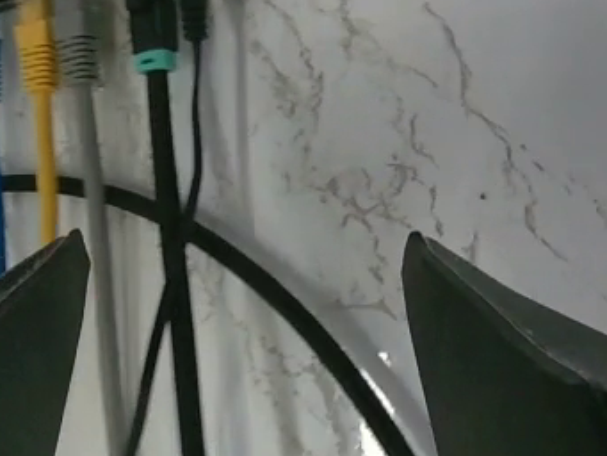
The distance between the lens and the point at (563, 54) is 0.16 m.
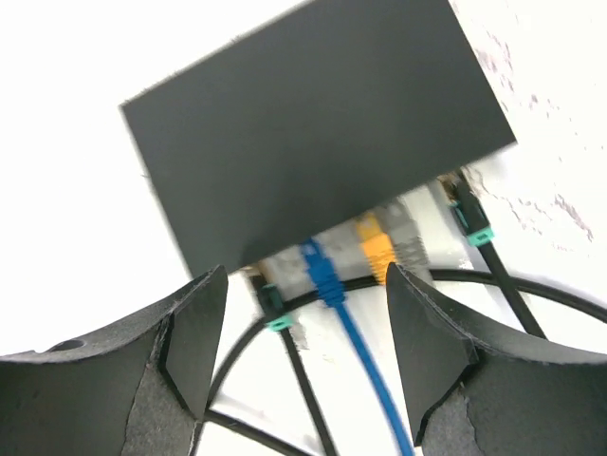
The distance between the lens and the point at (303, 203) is 0.17 m.
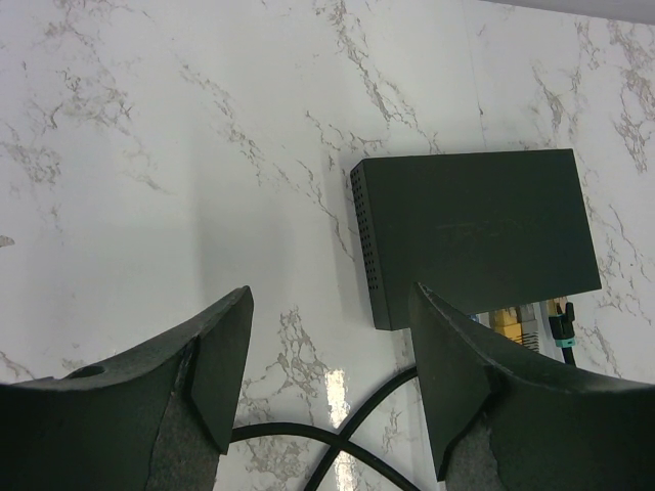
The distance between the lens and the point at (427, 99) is 0.28 m.
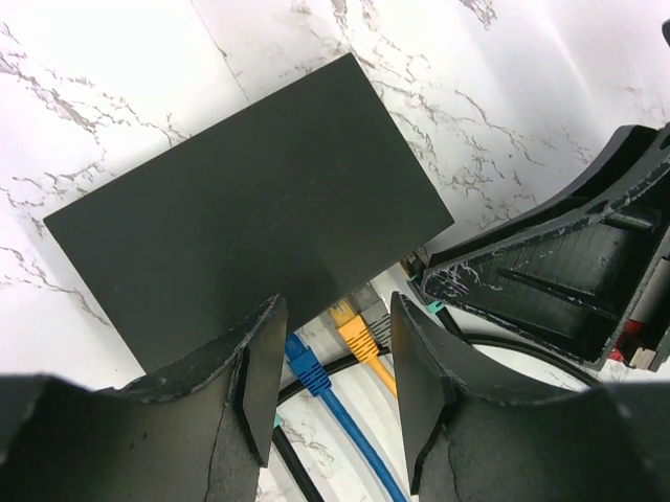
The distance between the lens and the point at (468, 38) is 0.24 m.
